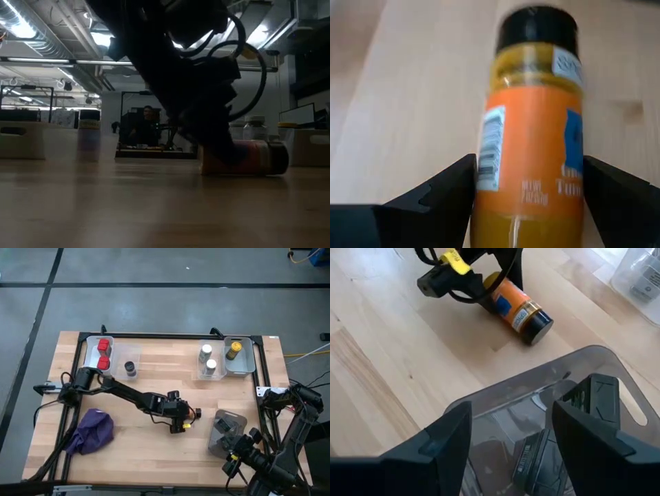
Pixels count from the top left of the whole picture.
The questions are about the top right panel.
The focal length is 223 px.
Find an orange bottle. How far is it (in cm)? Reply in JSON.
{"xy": [531, 152], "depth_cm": 8.4}
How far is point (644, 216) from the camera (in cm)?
6.2
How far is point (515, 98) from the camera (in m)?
0.09
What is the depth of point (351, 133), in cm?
14.8
